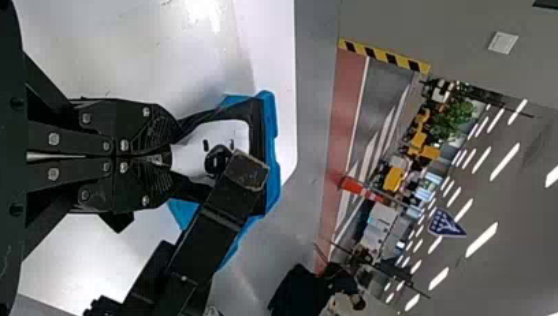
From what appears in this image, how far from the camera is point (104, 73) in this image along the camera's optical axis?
1.052ft

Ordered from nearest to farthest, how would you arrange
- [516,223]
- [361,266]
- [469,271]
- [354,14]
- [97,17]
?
[97,17]
[354,14]
[516,223]
[469,271]
[361,266]

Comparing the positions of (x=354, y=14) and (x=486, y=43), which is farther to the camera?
(x=354, y=14)

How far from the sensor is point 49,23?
262 mm

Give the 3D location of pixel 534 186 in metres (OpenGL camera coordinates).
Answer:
(3.947, -0.445, -4.591)

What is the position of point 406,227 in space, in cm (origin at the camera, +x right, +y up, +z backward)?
(348.3, -190.4, -809.3)

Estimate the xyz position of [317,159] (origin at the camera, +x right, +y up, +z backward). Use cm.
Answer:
(46.7, -1.6, -357.8)

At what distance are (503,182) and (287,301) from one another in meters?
4.58

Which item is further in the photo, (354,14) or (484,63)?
(354,14)

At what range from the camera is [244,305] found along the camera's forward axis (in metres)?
3.52

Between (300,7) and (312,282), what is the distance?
3.93 m

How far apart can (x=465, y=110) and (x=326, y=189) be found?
7151 millimetres

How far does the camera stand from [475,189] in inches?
257.71

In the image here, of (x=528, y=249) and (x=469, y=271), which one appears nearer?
(x=528, y=249)

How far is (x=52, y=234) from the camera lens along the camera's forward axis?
0.34 metres

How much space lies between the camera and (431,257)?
22.172ft

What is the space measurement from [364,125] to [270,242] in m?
2.51

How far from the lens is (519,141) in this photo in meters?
5.85

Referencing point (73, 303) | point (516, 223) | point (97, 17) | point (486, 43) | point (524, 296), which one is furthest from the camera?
point (516, 223)

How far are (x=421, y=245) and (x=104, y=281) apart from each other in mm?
8293

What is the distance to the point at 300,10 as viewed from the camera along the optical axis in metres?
1.96

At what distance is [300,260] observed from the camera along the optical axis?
501.9 centimetres

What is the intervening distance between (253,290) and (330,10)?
10.338 feet
